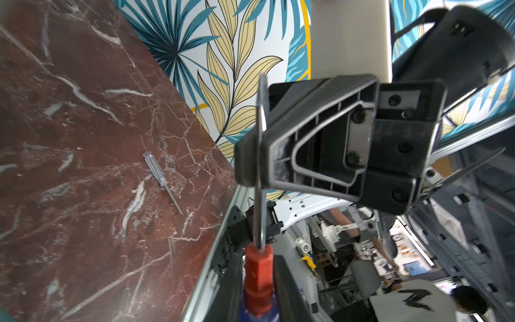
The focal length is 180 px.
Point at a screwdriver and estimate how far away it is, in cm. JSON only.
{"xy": [149, 157], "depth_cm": 38.1}
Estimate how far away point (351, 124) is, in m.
0.097
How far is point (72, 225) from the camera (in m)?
0.238
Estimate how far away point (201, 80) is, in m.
0.644
